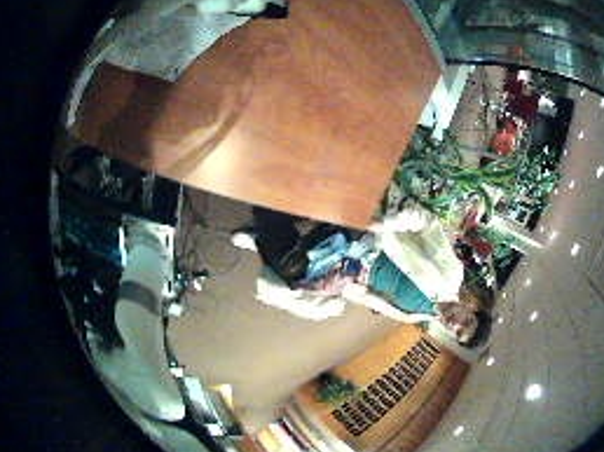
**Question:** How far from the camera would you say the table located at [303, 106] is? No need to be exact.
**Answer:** ~0.28m.

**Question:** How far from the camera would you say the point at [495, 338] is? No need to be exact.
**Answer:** ~2.46m.

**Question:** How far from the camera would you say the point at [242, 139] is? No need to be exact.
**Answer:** ~0.27m.

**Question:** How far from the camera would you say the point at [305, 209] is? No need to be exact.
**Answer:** ~0.39m.

